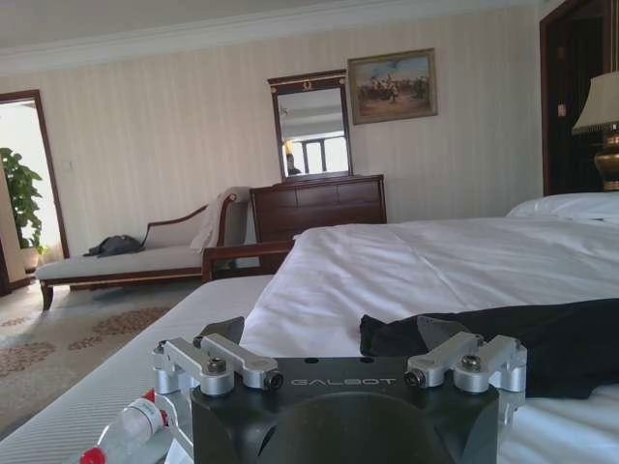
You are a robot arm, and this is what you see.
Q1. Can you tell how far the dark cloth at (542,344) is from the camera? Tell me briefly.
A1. Around 0.44 m.

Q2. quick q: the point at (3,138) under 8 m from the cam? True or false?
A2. True

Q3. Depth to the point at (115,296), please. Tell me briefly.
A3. Approximately 3.56 m.

